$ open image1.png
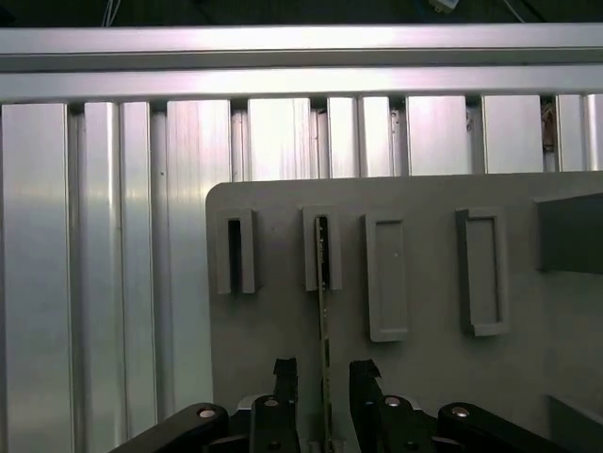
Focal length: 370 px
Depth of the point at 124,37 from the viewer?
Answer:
Approximately 7 inches
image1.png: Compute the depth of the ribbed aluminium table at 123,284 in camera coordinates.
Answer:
Approximately 7 inches
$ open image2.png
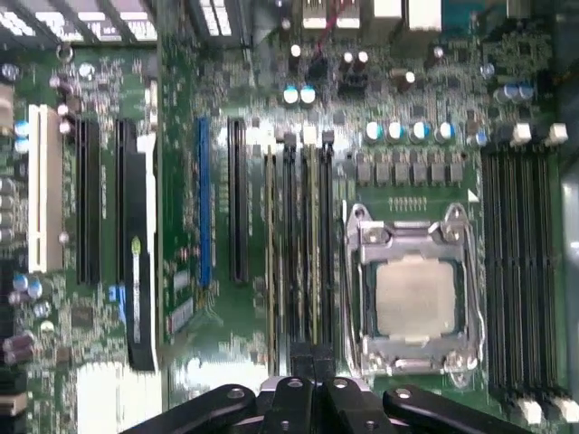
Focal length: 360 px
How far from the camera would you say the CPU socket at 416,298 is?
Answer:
Approximately 8 inches
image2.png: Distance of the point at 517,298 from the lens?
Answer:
Approximately 8 inches
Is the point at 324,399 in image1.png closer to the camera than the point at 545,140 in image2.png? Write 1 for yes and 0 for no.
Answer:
1
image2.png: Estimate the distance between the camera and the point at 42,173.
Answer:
Approximately 7 inches
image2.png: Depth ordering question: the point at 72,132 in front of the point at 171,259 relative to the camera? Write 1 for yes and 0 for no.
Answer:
0
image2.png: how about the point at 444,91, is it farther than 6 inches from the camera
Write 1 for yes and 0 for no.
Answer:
1
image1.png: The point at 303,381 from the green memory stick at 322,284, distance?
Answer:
Approximately 2 inches
